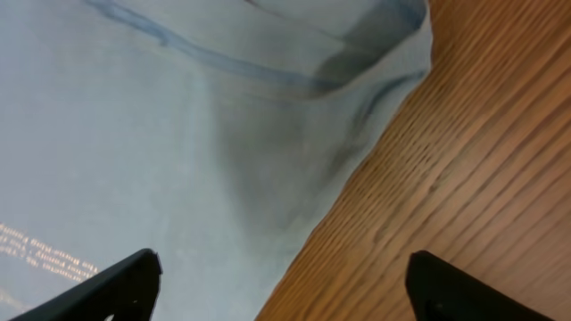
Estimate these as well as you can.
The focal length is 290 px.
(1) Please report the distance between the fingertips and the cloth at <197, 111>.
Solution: Approximately 10.4 centimetres
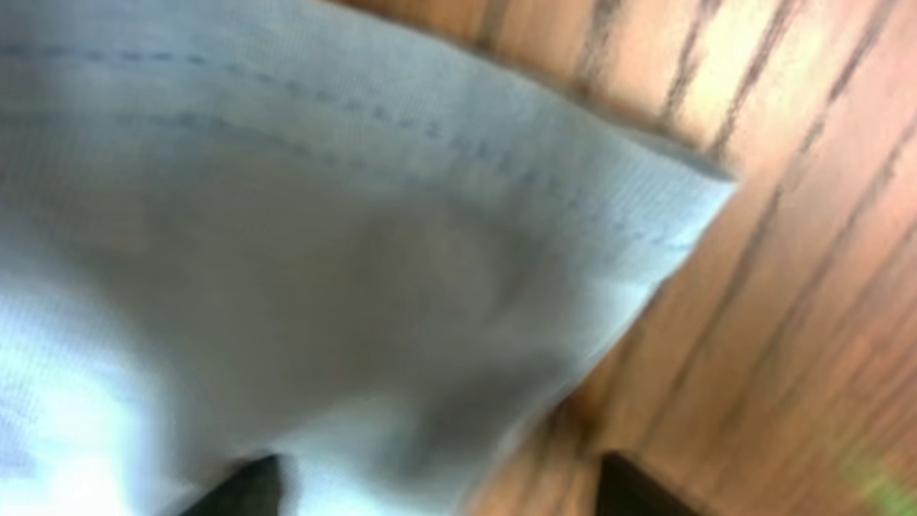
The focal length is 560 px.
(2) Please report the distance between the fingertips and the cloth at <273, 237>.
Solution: Approximately 4.9 centimetres
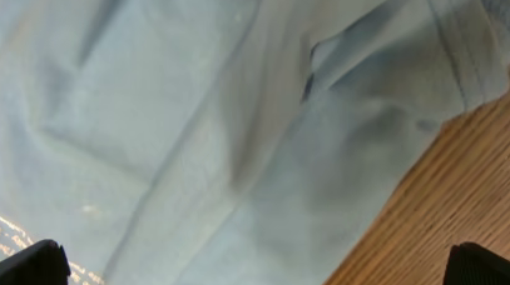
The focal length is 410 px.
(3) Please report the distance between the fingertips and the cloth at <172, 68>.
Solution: Approximately 12.3 centimetres
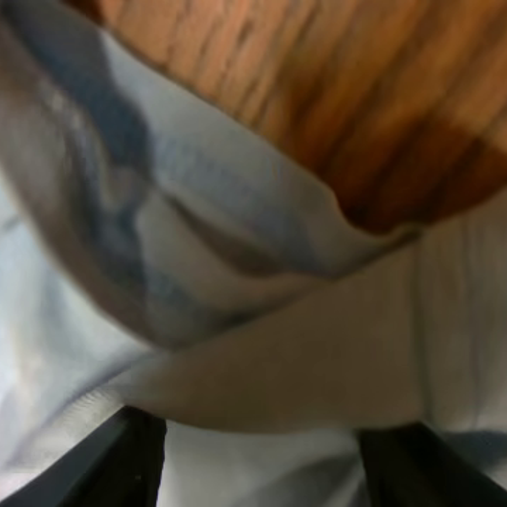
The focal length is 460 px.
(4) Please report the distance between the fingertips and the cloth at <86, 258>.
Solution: Approximately 5.0 centimetres
